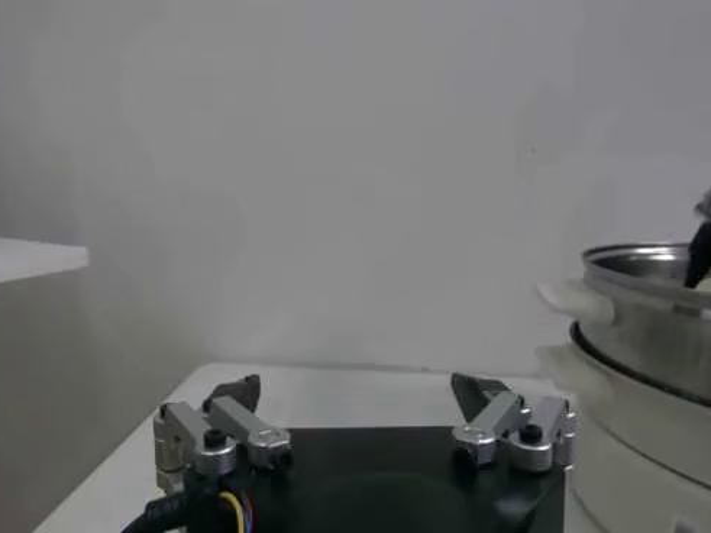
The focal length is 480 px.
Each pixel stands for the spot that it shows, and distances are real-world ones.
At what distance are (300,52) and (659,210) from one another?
1.747ft

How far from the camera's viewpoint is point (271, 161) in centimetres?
69.3

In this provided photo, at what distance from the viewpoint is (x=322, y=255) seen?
71.2cm

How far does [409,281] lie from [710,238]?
1.219ft

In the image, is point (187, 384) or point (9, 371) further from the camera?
point (9, 371)

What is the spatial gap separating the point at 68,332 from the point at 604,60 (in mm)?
908

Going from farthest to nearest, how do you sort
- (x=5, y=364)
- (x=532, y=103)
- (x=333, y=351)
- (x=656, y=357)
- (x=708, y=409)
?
(x=5, y=364) → (x=333, y=351) → (x=532, y=103) → (x=656, y=357) → (x=708, y=409)

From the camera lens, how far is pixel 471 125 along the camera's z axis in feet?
2.150

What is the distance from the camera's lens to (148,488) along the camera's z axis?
43.9 cm

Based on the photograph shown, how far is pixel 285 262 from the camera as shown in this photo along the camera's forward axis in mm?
721

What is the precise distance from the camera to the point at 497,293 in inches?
27.42

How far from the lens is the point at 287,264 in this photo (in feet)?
2.367

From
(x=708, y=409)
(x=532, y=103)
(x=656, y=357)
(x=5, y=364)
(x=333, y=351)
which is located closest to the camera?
(x=708, y=409)

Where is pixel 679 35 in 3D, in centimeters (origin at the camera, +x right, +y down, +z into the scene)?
(40.3, -28.7, 60.9)

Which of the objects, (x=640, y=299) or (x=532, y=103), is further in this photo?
(x=532, y=103)

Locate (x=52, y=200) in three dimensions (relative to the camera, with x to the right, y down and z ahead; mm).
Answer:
(-489, -106, 741)

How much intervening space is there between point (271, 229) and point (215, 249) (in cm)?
9.7

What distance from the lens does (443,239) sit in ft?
2.262

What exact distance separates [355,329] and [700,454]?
18.61 inches

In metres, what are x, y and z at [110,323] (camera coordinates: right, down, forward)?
(-0.410, 0.096, 0.773)

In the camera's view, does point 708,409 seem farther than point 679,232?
No

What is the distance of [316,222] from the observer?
0.704 meters

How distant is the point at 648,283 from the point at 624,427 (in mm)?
112
